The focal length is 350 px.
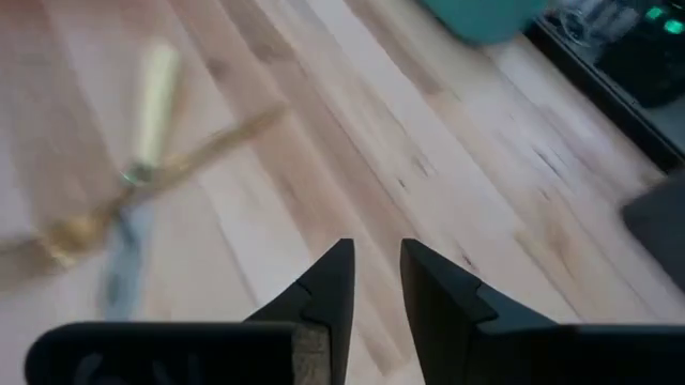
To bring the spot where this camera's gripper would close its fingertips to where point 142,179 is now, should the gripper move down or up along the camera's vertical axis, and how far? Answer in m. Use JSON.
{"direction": "up", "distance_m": 0.027}

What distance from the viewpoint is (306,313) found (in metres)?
0.062

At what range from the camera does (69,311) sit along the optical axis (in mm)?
175

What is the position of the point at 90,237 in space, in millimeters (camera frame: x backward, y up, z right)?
(-194, -26, -146)

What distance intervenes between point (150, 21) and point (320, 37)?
14.7 centimetres

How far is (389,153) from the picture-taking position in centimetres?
28.8

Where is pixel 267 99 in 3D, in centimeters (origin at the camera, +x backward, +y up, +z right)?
(-27.9, 7.4, -6.6)

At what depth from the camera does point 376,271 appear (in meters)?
0.234

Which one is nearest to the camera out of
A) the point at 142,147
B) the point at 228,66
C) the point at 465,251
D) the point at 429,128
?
the point at 142,147

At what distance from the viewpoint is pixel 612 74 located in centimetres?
226.0

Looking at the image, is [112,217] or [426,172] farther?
[426,172]

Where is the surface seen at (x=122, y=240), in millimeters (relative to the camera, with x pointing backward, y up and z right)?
(-199, -27, -130)

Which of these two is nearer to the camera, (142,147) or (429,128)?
(142,147)

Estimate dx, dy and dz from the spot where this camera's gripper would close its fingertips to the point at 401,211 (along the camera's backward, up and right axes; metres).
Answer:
(-0.154, 0.004, 0.030)

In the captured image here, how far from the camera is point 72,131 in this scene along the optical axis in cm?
22.2

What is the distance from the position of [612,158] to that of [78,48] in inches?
19.86

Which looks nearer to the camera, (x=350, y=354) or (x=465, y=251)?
(x=350, y=354)

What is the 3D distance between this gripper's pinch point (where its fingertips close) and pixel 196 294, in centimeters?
13.6

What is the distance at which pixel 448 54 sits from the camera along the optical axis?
1.262 feet

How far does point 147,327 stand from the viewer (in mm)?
36

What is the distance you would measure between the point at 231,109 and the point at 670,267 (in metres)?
0.393

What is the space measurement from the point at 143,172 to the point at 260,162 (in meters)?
0.074

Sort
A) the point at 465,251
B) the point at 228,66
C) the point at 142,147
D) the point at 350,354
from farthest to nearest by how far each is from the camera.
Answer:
the point at 228,66, the point at 465,251, the point at 142,147, the point at 350,354

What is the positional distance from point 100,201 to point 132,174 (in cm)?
2.4

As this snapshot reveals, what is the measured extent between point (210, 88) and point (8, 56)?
0.426 feet

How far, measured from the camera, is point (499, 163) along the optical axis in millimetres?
319

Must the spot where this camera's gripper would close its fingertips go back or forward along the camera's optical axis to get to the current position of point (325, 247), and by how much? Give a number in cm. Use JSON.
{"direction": "forward", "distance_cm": 12.3}
